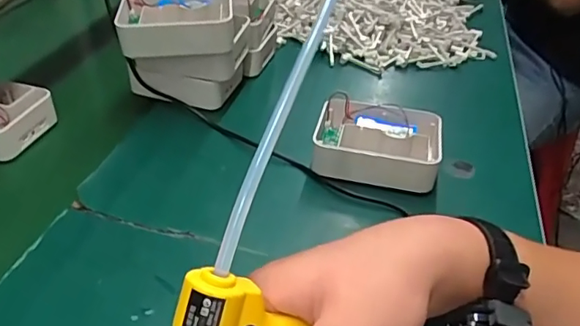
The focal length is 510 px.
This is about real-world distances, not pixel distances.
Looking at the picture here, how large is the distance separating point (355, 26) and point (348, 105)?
25.4 cm

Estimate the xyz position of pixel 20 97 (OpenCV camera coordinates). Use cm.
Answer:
(-32.0, -7.7, 59.4)

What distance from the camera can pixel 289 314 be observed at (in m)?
0.266

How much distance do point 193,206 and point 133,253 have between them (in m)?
0.091

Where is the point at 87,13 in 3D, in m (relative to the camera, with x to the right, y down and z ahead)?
(-0.428, -0.316, 1.065)

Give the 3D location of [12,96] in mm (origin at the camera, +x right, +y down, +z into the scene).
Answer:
(-342, -82, 617)

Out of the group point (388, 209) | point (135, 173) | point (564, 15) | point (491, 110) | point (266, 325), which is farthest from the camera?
point (564, 15)

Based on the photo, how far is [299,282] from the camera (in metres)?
0.267

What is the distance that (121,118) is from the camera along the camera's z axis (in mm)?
1245

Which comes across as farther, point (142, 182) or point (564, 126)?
point (564, 126)

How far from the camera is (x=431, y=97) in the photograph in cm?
72.8

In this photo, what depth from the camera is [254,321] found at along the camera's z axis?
0.820ft

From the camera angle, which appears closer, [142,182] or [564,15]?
[142,182]

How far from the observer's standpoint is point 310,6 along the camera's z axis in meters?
0.838

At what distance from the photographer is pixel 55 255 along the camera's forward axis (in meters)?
0.439

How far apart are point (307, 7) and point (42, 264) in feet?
1.921

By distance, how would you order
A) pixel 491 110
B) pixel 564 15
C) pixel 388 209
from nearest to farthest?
1. pixel 388 209
2. pixel 491 110
3. pixel 564 15

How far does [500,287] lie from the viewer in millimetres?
287

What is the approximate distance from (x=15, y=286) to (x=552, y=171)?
1226mm

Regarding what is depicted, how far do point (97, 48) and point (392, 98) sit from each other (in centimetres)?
73.0

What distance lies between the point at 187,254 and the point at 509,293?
0.262 meters

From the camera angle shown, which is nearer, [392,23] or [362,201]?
[362,201]

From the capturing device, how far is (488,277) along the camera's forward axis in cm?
28.8
